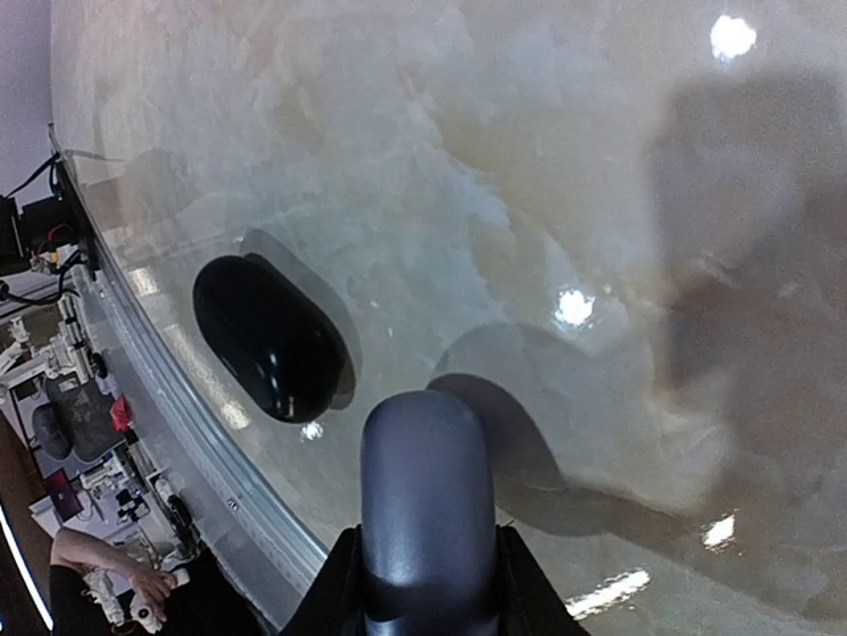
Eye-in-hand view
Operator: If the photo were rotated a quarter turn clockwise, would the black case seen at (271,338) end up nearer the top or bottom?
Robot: Top
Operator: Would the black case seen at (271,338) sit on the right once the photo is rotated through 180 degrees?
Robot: Yes
